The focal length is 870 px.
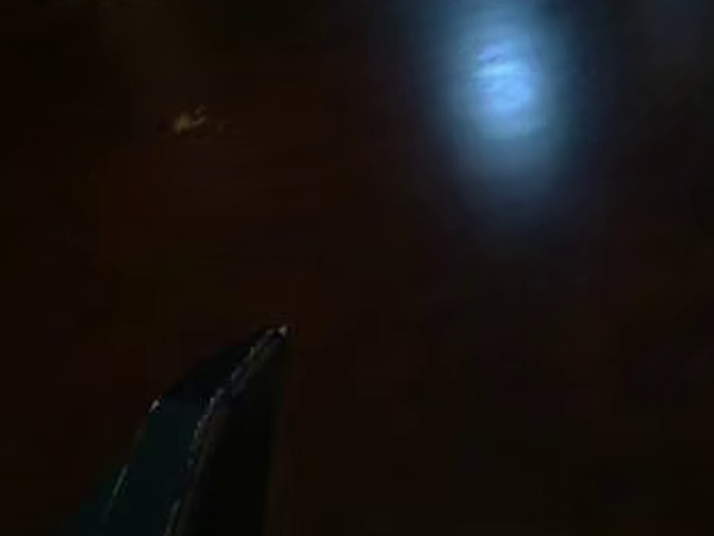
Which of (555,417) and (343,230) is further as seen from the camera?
(343,230)

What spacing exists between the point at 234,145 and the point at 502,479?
152mm

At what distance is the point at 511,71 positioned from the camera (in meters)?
0.28

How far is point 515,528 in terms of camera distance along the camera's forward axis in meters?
0.17

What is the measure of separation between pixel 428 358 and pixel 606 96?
110mm

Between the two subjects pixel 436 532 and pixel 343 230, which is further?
pixel 343 230

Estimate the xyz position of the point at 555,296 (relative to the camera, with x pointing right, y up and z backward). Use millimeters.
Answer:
(49, -7, -205)

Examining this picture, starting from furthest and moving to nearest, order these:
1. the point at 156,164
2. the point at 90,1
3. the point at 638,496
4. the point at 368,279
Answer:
the point at 90,1, the point at 156,164, the point at 368,279, the point at 638,496

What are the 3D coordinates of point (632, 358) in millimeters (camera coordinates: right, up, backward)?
(62, -20, -187)

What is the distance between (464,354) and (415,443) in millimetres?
25

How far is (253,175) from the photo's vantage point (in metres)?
0.27

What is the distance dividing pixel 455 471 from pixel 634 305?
0.06 meters

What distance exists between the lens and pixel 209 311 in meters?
0.23

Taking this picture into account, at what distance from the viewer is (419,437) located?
0.18 meters

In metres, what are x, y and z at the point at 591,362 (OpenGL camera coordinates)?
(0.053, -0.021, -0.189)

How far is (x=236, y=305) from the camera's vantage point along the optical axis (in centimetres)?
22.6

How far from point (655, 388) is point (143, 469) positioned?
13.2 cm

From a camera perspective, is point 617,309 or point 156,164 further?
point 156,164

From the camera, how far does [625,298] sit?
199 millimetres

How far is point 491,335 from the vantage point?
20.0 centimetres

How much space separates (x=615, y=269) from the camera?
0.21 meters

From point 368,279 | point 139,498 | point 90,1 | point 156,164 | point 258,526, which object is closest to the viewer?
point 139,498
